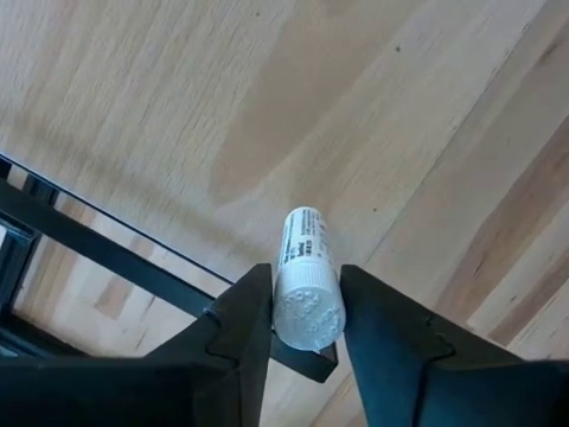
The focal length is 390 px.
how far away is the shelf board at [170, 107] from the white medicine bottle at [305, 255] 9.2 cm.
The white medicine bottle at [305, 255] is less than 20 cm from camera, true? Yes.
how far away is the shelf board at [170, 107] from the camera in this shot 15.6 cm.
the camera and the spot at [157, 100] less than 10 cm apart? No.
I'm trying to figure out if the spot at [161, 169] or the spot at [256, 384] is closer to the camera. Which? The spot at [256, 384].
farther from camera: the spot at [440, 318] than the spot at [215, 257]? No.
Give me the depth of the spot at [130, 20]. 14.8 cm.
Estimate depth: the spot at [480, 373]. 4.8 cm.
